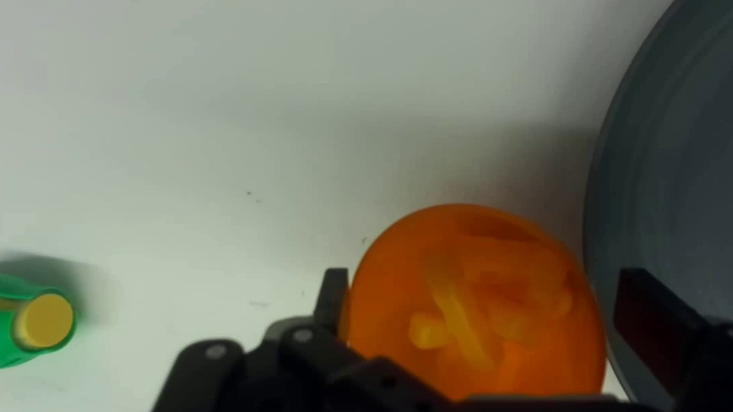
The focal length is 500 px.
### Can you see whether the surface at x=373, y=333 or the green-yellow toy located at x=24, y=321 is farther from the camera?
The green-yellow toy located at x=24, y=321

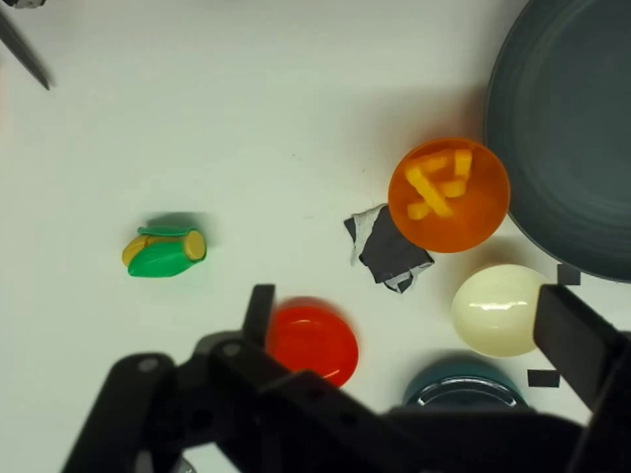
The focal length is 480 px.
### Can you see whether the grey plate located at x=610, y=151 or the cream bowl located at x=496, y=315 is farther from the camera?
The cream bowl

